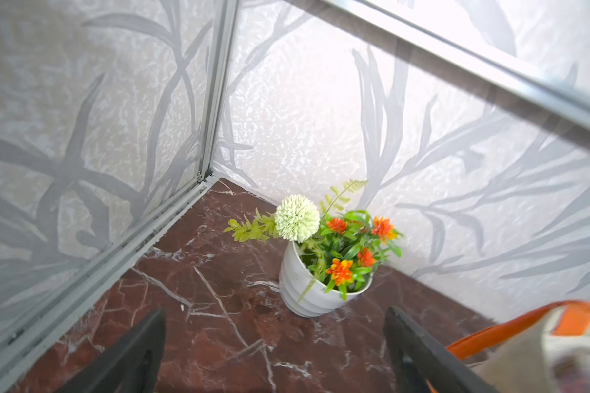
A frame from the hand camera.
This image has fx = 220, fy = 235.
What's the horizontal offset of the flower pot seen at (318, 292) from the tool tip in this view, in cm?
5.9 cm to the right
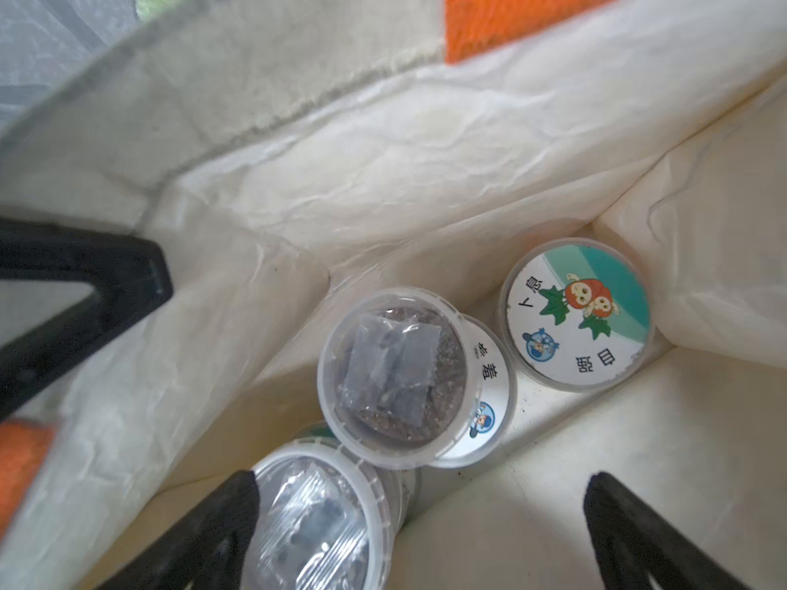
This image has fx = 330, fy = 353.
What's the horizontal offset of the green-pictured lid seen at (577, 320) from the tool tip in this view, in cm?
8.8 cm to the right
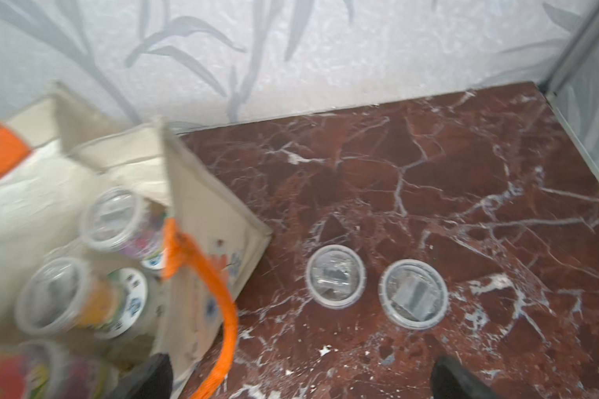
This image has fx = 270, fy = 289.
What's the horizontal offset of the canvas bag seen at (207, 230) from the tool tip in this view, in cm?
8.5 cm to the left
